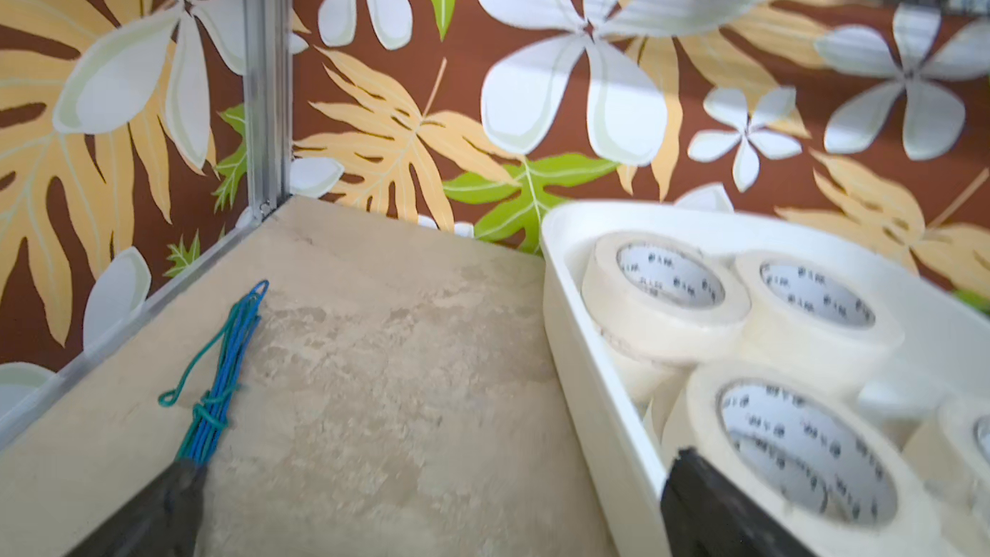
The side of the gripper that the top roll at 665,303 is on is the right.
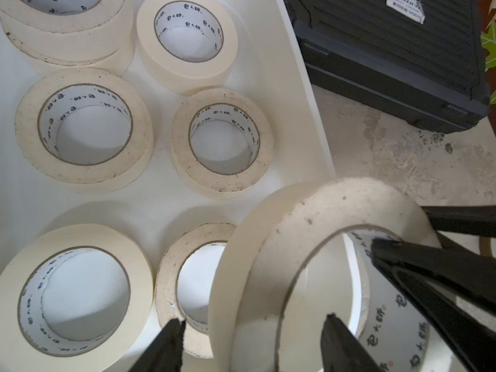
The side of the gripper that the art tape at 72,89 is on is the left.
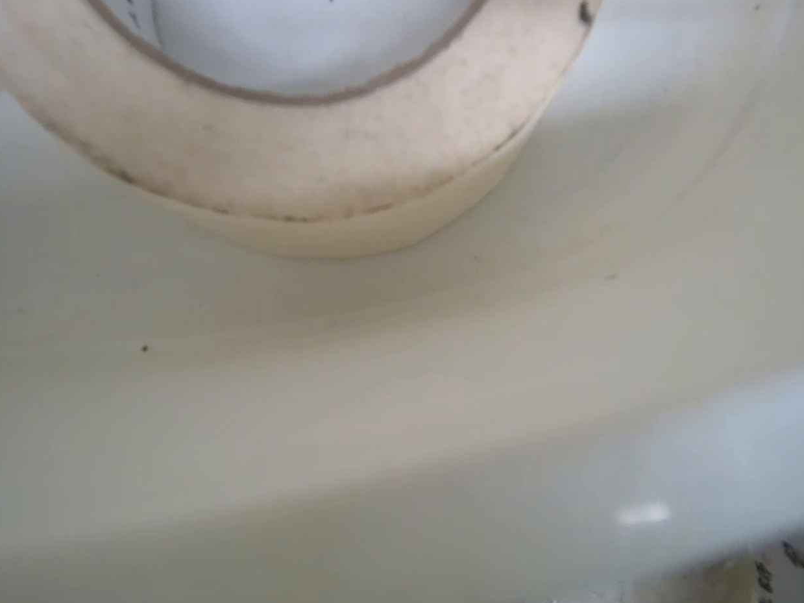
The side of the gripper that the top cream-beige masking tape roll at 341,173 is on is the left.
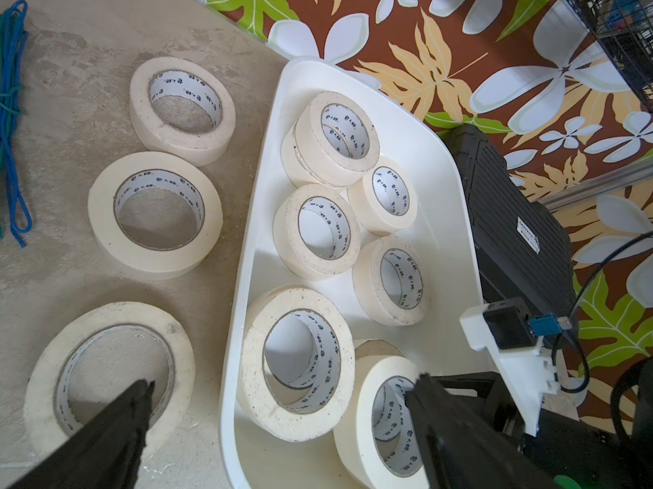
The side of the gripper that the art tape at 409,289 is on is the right.
